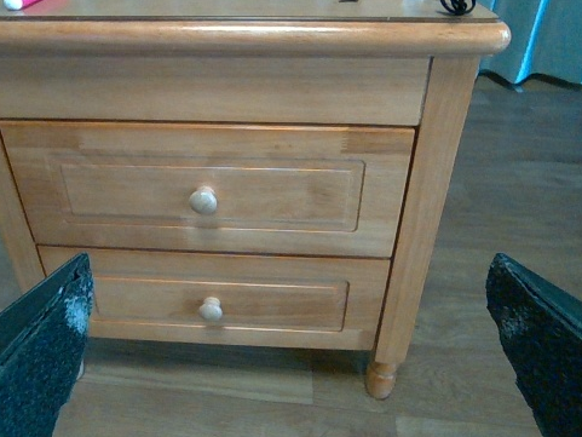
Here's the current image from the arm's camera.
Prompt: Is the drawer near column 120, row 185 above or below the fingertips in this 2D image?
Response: Above.

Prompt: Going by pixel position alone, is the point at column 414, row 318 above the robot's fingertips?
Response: Nope.

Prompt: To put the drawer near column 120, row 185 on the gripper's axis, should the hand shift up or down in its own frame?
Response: Down.

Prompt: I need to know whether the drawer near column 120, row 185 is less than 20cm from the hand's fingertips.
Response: Nope.

